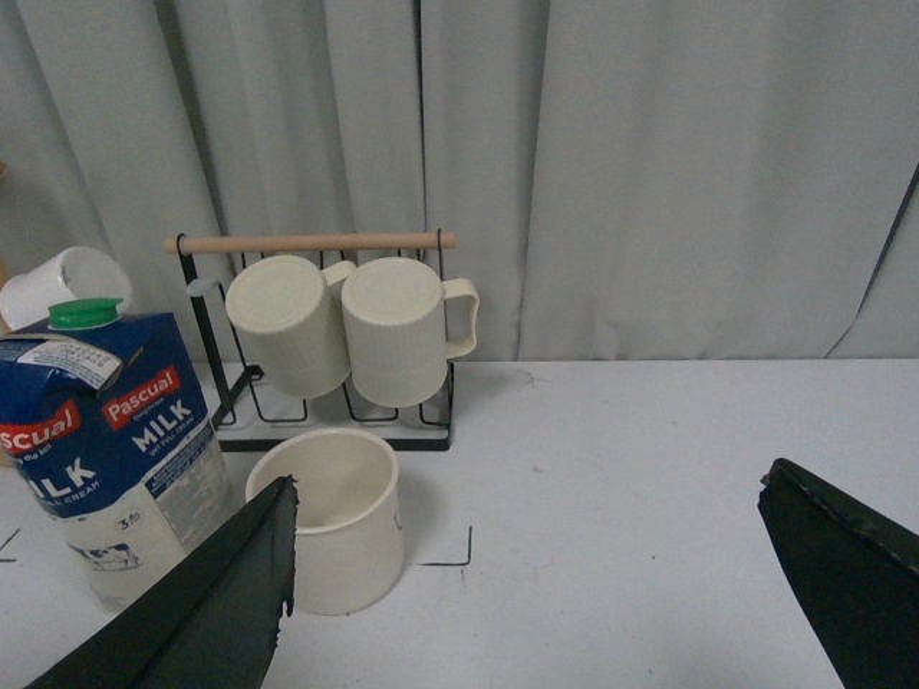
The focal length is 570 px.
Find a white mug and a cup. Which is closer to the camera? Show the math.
White mug: pixel (285, 315), depth ≈ 41.5 cm
Cup: pixel (349, 546), depth ≈ 33.4 cm
Comparison: 33.4 < 41.5
Closer to the camera: cup
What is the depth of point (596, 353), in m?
0.624
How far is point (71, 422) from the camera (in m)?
0.273
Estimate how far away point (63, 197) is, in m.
0.526
